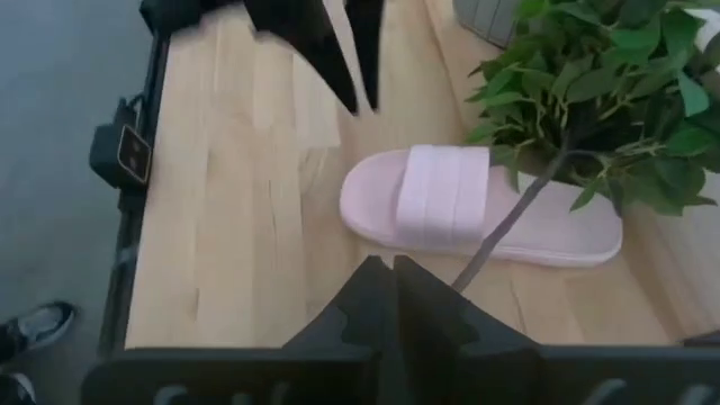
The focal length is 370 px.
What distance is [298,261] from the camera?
332 millimetres

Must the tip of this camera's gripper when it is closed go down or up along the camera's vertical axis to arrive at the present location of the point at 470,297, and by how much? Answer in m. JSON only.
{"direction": "down", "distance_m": 0.063}

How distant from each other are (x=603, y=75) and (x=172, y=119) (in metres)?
0.404

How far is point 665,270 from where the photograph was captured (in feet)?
1.105

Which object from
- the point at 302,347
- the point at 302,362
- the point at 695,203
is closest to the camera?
the point at 302,362

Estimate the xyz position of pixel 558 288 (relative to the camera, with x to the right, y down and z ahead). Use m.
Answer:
(0.182, 0.075, 0.326)

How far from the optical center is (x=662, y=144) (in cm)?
25.8

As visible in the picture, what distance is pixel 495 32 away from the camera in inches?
17.39

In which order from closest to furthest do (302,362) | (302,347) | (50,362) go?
(302,362), (302,347), (50,362)

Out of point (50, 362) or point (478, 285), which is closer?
point (478, 285)

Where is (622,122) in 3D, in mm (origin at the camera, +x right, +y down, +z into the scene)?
(203, -63, 274)

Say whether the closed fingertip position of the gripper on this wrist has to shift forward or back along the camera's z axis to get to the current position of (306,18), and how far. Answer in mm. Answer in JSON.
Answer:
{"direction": "forward", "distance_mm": 82}

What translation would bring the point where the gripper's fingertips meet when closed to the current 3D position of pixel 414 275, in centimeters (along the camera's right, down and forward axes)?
(0.4, -0.1, -2.0)

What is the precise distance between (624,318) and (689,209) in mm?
147

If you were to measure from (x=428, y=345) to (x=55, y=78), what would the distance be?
6.699ft

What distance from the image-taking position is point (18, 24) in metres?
1.666

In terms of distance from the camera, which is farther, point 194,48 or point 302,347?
point 194,48

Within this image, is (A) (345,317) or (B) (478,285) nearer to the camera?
(A) (345,317)

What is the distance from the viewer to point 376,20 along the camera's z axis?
0.190 m

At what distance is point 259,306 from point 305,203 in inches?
4.14

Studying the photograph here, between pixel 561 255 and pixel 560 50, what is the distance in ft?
0.550

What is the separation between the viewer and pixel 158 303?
313 mm

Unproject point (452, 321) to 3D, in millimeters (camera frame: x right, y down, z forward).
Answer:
(17, 21, 66)

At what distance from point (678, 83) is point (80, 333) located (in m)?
1.446

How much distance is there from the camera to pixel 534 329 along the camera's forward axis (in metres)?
0.310

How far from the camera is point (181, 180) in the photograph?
0.366 meters

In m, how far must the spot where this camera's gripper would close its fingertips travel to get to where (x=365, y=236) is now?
0.223
